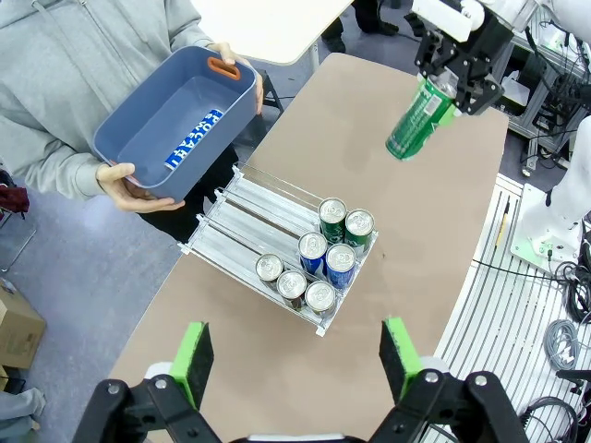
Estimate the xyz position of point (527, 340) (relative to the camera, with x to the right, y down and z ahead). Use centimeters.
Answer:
(60.6, 30.3, 68.7)

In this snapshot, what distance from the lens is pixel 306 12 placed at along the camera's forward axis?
111.5 centimetres

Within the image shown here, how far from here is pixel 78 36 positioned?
42.4cm

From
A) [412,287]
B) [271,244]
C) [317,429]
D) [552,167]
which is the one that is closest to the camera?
[317,429]

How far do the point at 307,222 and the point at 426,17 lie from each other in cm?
51.5

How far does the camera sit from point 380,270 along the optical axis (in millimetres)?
685

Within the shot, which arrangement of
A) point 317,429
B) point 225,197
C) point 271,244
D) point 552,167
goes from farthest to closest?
point 552,167 → point 225,197 → point 271,244 → point 317,429

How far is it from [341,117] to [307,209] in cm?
29.0

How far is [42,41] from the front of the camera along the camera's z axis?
381 mm

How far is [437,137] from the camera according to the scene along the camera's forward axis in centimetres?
80.4

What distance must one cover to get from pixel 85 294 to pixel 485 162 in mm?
2095

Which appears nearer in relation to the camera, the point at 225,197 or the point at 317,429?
the point at 317,429

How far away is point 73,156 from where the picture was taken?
1.730ft

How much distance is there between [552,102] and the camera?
60.34 inches

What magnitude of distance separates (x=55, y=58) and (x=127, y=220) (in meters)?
1.626

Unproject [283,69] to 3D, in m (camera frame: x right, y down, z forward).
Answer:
(-0.099, -1.130, 2.250)

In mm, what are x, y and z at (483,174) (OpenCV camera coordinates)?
(474, -126, 747)

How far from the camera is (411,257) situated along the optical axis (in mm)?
688

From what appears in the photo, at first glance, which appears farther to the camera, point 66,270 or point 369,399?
point 66,270

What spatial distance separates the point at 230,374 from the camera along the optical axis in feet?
2.074

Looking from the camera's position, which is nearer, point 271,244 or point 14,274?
point 271,244

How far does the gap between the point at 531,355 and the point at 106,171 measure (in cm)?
103.6

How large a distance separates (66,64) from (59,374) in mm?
1894
